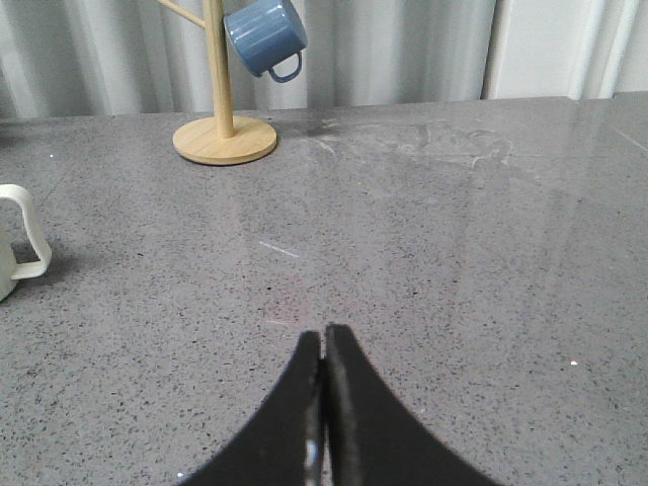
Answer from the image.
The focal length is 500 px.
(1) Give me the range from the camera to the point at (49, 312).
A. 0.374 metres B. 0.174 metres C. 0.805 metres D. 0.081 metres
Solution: A.
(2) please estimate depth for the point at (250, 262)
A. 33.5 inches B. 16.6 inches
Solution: B.
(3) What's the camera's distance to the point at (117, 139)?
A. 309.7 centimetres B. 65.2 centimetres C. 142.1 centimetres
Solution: B.
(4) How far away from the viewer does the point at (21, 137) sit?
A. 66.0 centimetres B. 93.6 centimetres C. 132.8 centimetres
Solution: A.
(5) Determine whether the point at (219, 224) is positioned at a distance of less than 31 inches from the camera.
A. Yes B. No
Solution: A.
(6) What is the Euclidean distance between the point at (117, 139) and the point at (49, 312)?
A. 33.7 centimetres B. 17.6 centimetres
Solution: A.
